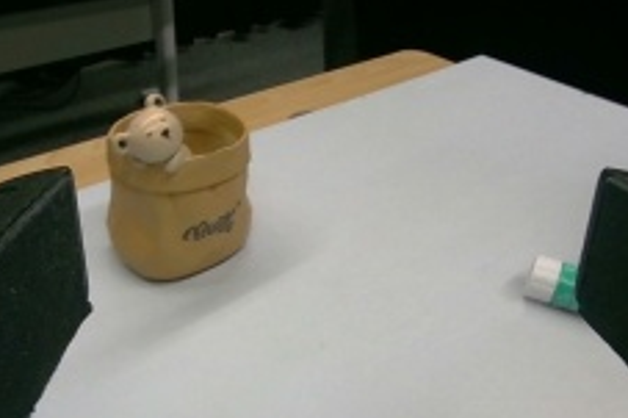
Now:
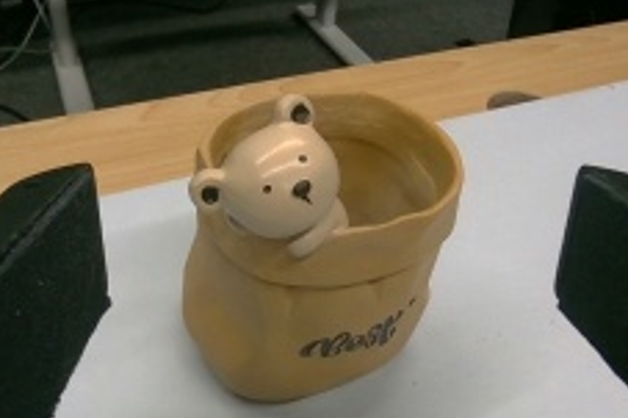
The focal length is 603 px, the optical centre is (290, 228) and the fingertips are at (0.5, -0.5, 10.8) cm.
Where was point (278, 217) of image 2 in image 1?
[156, 148]
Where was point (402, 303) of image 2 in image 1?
[233, 203]
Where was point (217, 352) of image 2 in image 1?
[134, 249]
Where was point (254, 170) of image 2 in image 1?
[141, 129]
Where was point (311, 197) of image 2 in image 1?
[170, 136]
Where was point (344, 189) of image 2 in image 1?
[187, 142]
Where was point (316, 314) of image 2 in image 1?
[186, 210]
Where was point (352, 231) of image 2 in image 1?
[194, 158]
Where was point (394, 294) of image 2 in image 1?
[226, 196]
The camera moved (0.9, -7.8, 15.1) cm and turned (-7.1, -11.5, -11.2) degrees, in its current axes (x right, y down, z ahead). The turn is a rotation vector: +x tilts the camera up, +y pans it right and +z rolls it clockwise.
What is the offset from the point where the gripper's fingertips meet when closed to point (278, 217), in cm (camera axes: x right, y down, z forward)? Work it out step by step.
Same point in image 1: (156, 148)
Lens distortion: small
Corrected for the turn = (156, 148) rotated by (7.1, 11.5, 11.2) degrees = (302, 60)
Shift in y = 60 − 217 = -157 px
Pixels from centre = 60 − 228 = -168 px
Depth = (focal length × move down − pixels from centre × move ahead) / shift = (603 × (-7.8) − (-168) × 15.1) / (-157) = (-4703.4 − (-2536.8)) / (-157) = -2166.6 / (-157) = 13.8 cm
Right of the camera = (x − centre x) × depth / focal length = (278 − 290) × 13.8 / 603 = -0.3 cm
Down from the camera = (y − centre y) × depth / focal length = (217 − 228) × 13.8 / 603 = -0.3 cm
From the fingertips = (right, down, depth) − fingertips = (-0.3, -0.3, 13.8) − (0.5, -0.5, 10.8) = (-0.8, 0.2, 3.0) cm
Between the fingers? no
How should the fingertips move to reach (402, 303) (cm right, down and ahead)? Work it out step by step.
Same point in image 1: (233, 203)
Lens distortion: small
Corrected for the turn = (233, 203) rotated by (7.1, 11.5, 11.2) degrees = (367, 129)
Shift in y = 129 − 303 = -174 px
Pixels from centre = 129 − 228 = -99 px
Depth = (focal length × move down − pixels from centre × move ahead) / shift = (603 × (-7.8) − (-99) × 15.1) / (-174) = (-4703.4 − (-1494.9)) / (-174) = -3208.5 / (-174) = 18.4 cm
Right of the camera = (x − centre x) × depth / focal length = (402 − 290) × 18.4 / 603 = 3.4 cm
Down from the camera = (y − centre y) × depth / focal length = (303 − 228) × 18.4 / 603 = 2.3 cm
From the fingertips = (right, down, depth) − fingertips = (3.4, 2.3, 18.4) − (0.5, -0.5, 10.8) = (2.9, 2.8, 7.6) cm
Between the fingers? no
